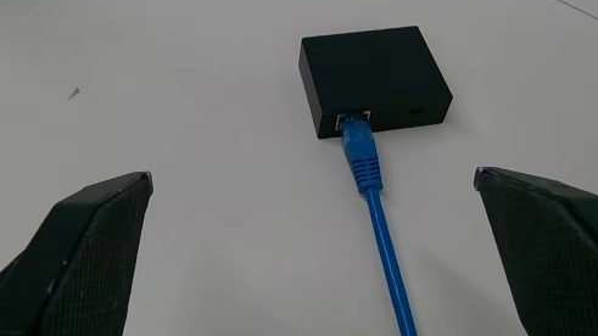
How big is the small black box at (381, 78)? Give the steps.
Actual size ≈ 5.7 cm
Endpoints: (306, 89), (440, 71)
Size in the image = √((440 − 306)² + (89 − 71)²) = 135 px
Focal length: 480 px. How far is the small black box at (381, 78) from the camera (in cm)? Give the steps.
Depth = focal length × actual size / size in the image = 480 × 5.7 / 135 = 20.3 cm
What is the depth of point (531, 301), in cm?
8.1
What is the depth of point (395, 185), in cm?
18.5
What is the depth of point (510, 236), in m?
0.089
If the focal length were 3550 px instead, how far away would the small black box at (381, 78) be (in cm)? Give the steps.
Depth = focal length × actual size / size in the image = 3550 × 5.7 / 135 = 149.9 cm
